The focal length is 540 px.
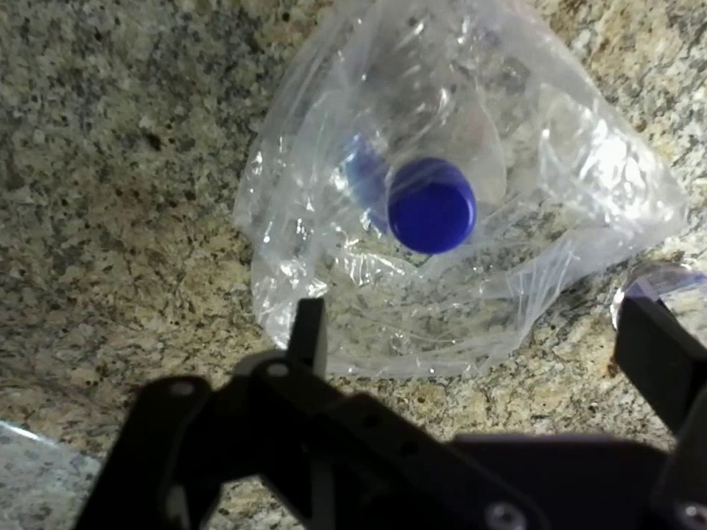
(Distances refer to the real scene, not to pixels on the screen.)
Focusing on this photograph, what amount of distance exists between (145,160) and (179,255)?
7.3 centimetres

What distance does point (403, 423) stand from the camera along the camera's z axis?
0.301 ft

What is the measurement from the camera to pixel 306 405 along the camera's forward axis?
10.2 cm

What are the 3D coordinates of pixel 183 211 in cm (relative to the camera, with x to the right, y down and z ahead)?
(-11.9, -3.8, 38.5)

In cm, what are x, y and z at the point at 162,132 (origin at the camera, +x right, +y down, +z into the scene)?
(-12.4, -8.6, 35.8)

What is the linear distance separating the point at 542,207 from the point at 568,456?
11.31 inches

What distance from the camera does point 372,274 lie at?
39.5 centimetres

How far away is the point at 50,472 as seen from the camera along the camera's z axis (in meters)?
0.35

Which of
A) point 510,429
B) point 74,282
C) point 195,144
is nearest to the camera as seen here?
point 195,144

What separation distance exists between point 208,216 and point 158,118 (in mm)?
72

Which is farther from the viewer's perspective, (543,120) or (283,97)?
(283,97)

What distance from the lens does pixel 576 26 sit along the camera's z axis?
1.014 feet

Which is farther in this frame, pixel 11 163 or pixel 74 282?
pixel 74 282

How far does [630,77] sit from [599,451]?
296mm

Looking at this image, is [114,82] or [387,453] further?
[114,82]

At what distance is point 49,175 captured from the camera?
14.93 inches

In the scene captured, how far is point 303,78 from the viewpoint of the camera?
0.32m

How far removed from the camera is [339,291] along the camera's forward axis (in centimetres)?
40.3

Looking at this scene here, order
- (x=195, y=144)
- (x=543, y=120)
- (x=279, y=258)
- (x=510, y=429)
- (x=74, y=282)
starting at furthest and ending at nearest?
(x=510, y=429), (x=74, y=282), (x=279, y=258), (x=195, y=144), (x=543, y=120)

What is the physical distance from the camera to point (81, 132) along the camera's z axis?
14.27 inches

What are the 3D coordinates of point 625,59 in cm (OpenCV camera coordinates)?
(16.2, -12.2, 31.5)

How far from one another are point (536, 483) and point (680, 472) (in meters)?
0.02

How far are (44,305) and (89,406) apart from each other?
106 millimetres
